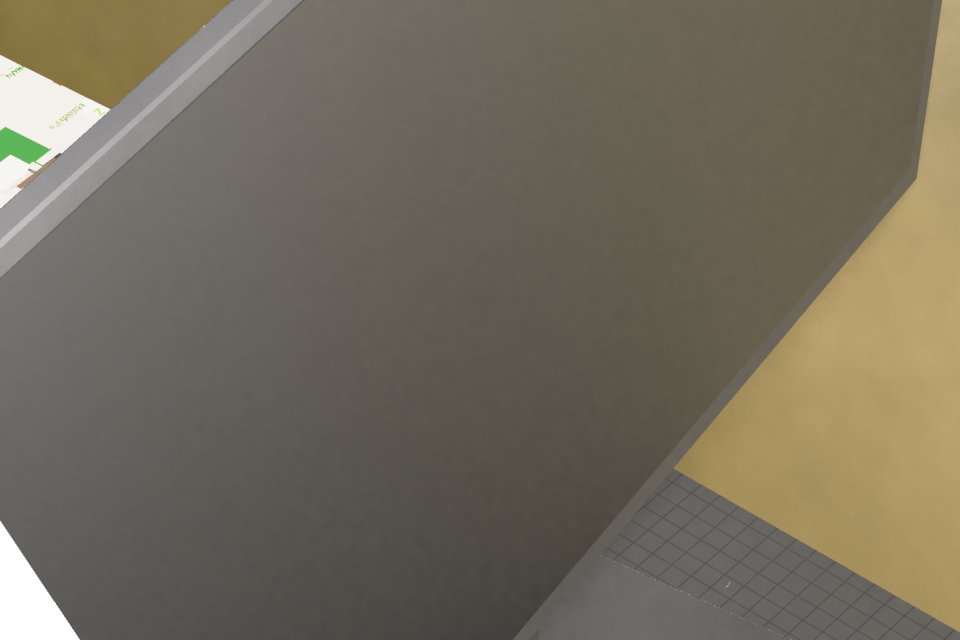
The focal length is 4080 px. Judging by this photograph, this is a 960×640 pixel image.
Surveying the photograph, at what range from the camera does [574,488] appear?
1.274 metres

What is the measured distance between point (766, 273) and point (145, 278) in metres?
0.442

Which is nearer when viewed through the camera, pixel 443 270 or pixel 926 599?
pixel 443 270

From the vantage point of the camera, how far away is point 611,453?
4.242 feet

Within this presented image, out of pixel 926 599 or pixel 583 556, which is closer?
pixel 583 556

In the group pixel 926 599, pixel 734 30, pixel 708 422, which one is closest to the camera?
pixel 734 30

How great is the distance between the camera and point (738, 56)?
1.260 metres

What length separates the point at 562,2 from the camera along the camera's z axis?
3.670 ft

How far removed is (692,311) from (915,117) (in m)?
0.174

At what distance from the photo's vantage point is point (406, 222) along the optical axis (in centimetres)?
108.0

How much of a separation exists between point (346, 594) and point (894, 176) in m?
0.382

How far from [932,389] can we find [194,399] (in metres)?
0.593

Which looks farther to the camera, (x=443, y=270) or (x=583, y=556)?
(x=583, y=556)

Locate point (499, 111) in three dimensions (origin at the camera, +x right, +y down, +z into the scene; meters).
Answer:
(0.005, -0.057, 1.108)

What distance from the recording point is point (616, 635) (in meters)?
1.385

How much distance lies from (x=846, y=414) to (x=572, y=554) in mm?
313

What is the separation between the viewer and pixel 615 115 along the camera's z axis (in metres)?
1.186

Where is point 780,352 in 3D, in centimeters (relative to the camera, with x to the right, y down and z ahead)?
(11.7, 1.3, 159.2)

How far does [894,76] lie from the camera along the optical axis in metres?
1.406

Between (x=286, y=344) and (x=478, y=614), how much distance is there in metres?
0.221

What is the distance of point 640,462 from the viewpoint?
1321 millimetres

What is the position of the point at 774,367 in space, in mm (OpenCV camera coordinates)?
(115, 19, 1599)

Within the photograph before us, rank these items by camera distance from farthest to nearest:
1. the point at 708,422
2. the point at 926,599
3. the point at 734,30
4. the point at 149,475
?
the point at 926,599 → the point at 708,422 → the point at 734,30 → the point at 149,475
